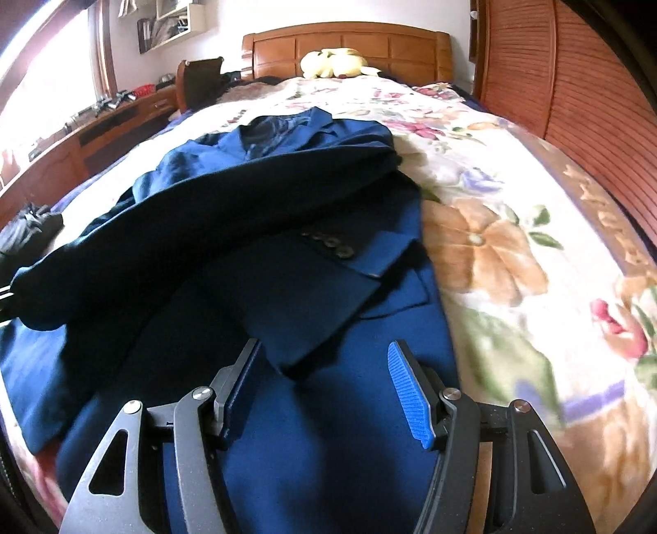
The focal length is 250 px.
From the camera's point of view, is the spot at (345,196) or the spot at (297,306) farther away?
Probably the spot at (345,196).
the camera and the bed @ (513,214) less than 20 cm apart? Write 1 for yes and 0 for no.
0
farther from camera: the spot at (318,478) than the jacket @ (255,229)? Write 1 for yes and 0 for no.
0
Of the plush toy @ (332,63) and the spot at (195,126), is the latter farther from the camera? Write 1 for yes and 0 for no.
0
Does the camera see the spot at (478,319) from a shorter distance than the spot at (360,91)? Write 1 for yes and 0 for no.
1
